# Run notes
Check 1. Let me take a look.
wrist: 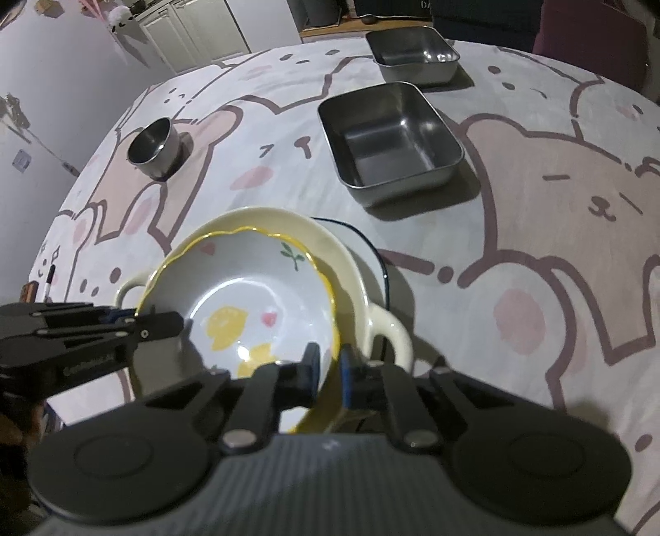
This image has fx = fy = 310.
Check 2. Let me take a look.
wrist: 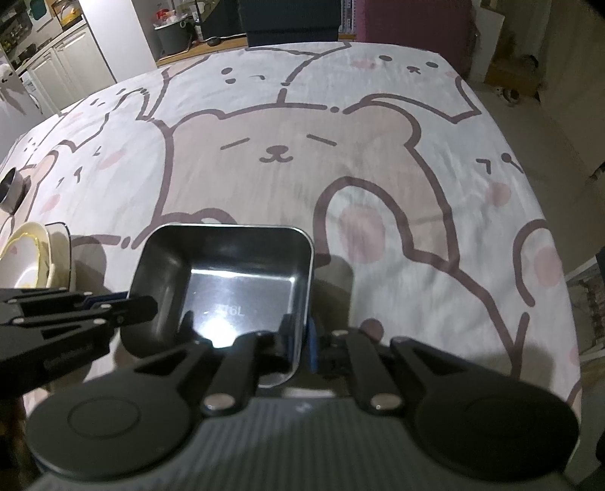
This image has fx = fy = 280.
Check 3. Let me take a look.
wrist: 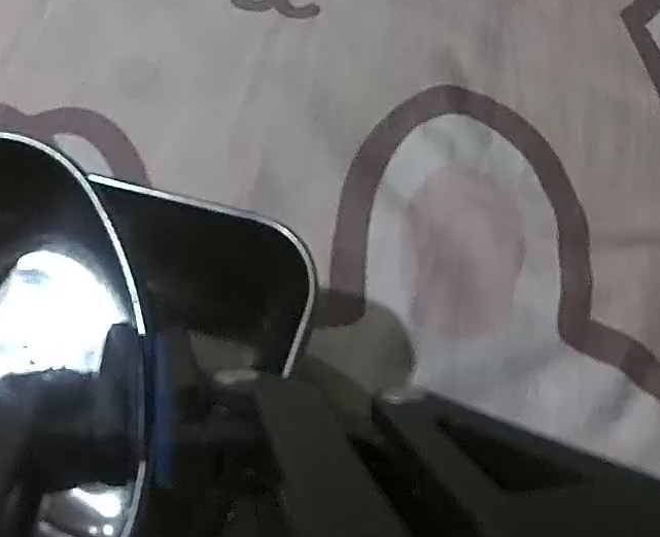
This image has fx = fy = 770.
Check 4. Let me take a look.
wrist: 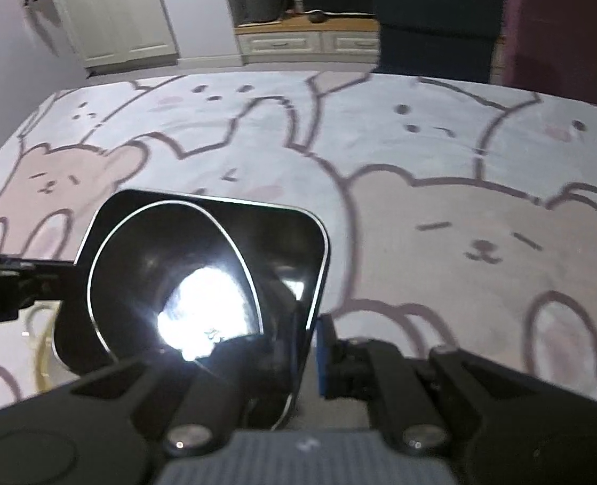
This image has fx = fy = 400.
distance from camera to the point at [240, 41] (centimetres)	210.0
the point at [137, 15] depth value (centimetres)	208.9
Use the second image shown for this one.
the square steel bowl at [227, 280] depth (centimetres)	21.3
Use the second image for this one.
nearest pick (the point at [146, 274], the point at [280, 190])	point at [146, 274]
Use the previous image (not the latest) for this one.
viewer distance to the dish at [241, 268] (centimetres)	19.4
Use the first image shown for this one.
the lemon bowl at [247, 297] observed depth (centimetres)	20.3
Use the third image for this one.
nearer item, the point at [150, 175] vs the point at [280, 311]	point at [280, 311]
